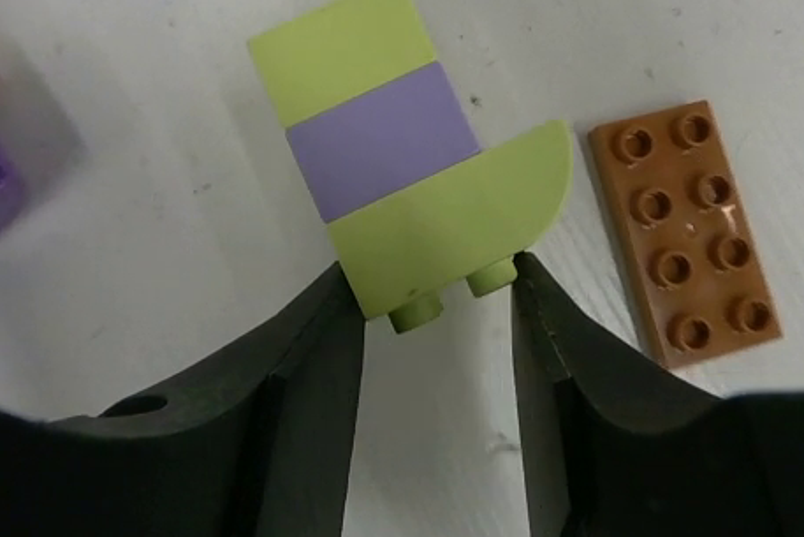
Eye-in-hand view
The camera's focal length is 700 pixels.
> Would the brown-orange plate at [681, 229] make it through a 7 centimetres-wide passage? Return JSON.
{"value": true}
> What depth would a depth sensor at the camera report for the brown-orange plate at [681, 229] (centimeters)? Return JSON.
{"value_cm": 17.4}
> Give the true size of the brown-orange plate at [681, 229] along its longest axis. In centimeters, please. Return JSON.
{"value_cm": 6.3}
